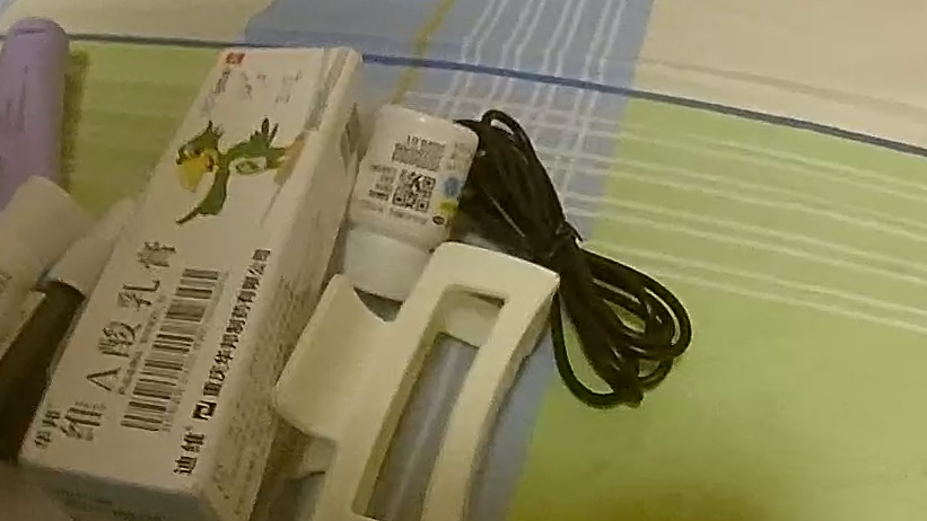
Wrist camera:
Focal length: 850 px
Check whether the width of the small white bottle at 419,157 is under 2 in. (yes/no)
yes
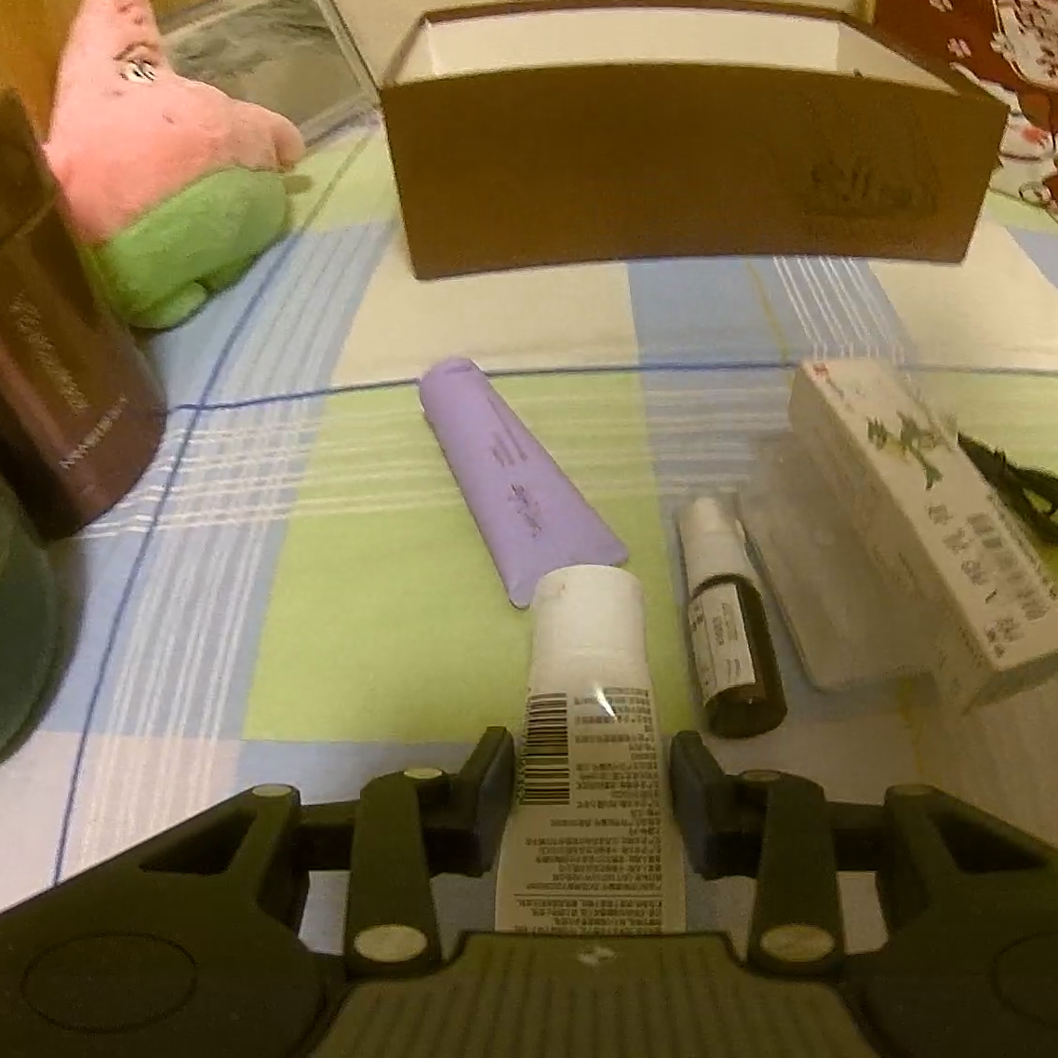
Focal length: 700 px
Check whether the width of the dark small bottle at 734,660 is under 0.38 in. (yes/no)
no
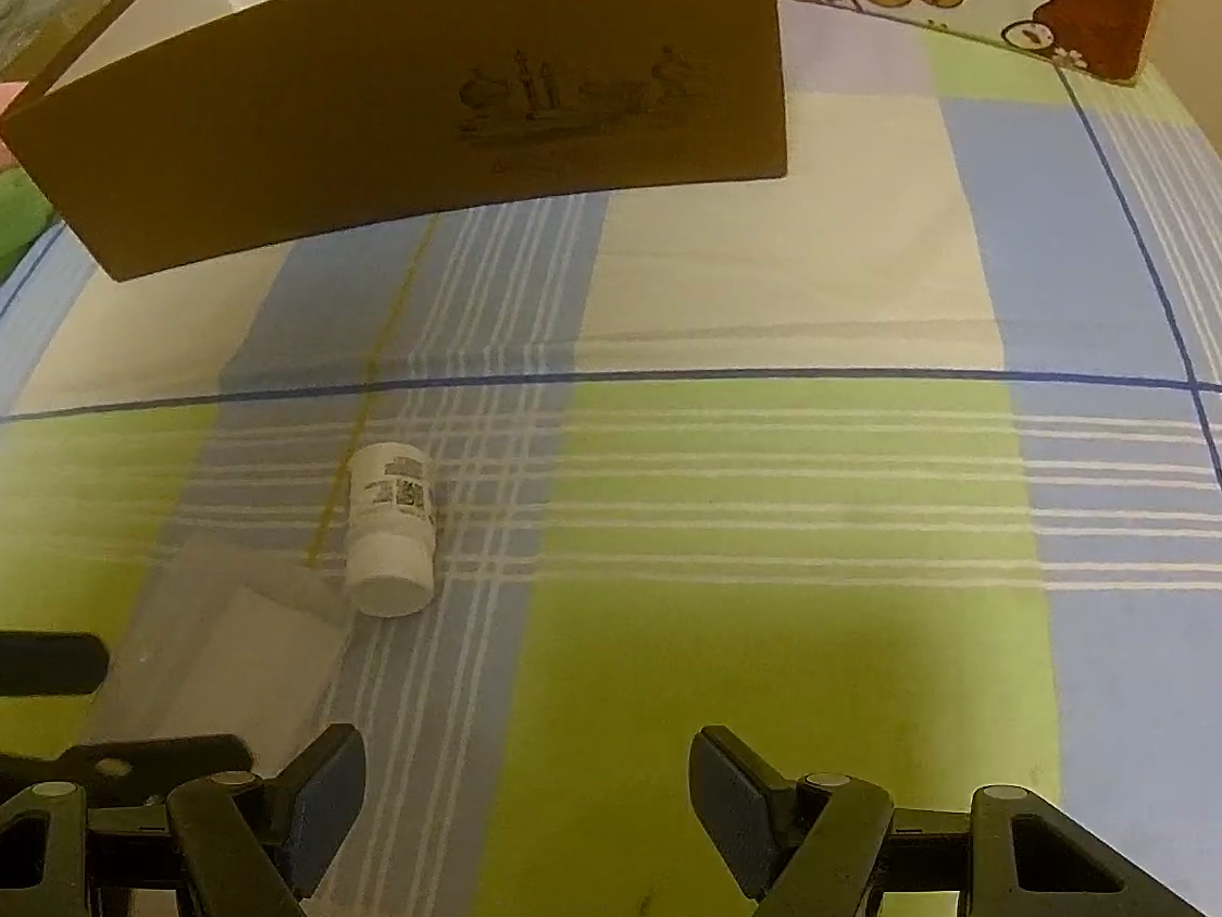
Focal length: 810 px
Check whether the width of the small white pill bottle at 387,474 is under 1.4 in. (yes/no)
yes
